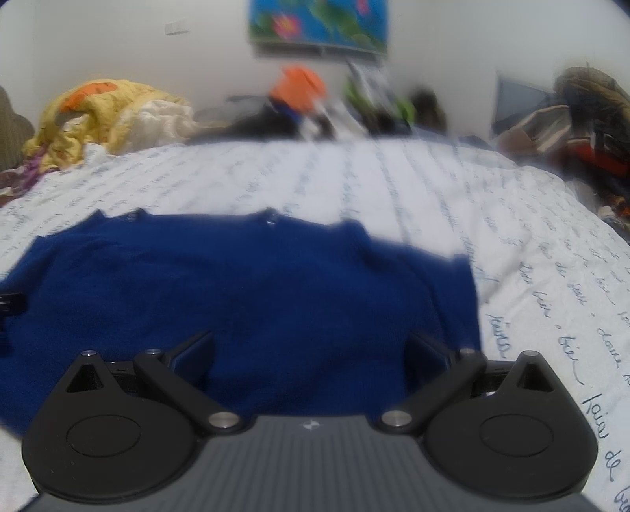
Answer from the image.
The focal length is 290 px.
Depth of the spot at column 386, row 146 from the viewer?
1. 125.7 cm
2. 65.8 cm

2

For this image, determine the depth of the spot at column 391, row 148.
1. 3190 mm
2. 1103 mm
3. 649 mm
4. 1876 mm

3

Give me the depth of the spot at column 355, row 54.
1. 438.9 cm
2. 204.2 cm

2

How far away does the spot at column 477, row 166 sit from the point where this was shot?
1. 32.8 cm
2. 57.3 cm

2

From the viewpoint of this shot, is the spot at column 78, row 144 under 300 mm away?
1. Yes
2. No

2

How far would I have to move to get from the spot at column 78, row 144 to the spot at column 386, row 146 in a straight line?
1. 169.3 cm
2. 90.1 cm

2

